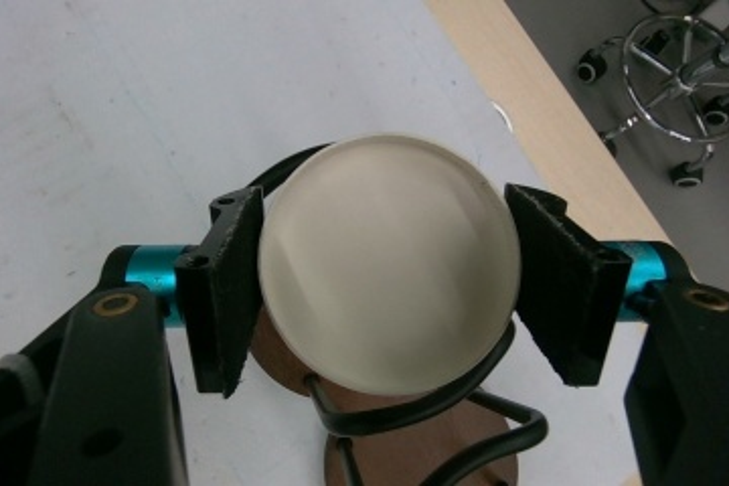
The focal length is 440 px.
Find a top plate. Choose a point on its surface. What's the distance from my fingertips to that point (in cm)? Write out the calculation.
Where the fingertips would meet: at (382, 268), depth ≈ 11.2 cm
Top plate: at (391, 264), depth ≈ 9.5 cm
Forward = object depth - fingertip depth = 9.5 - 11.2 = -1.7 cm
Right of the fingertips ≈ 0.1 cm
Down from the fingertips ≈ -0.2 cm
Total distance = √(forward² + right² + down²) = √((-1.7)² + 0.1² + (-0.2)²) = 1.7 cm
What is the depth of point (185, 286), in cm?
7.6
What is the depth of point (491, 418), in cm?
24.6
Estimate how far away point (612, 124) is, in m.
1.11
